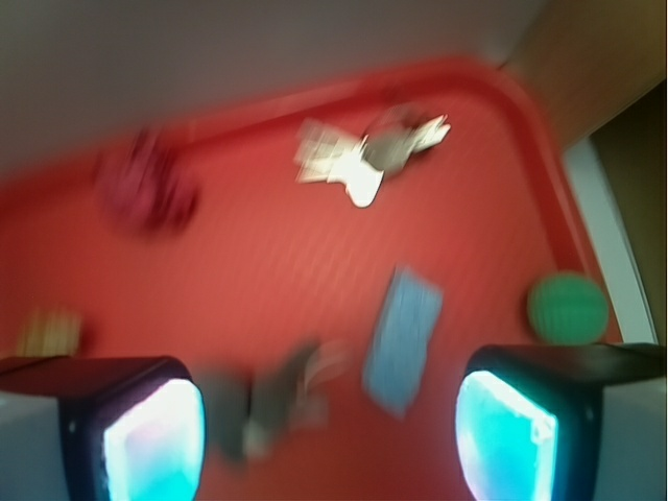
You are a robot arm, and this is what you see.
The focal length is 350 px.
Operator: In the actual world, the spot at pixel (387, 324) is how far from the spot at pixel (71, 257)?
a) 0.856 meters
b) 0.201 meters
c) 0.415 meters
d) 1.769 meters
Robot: b
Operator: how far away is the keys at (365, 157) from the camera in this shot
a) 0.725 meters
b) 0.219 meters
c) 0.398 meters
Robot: b
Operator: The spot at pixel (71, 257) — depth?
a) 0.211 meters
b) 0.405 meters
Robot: a
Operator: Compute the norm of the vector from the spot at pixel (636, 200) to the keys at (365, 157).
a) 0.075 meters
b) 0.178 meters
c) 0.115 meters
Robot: b
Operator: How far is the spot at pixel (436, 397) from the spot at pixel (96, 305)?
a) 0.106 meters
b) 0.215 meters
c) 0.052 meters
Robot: b
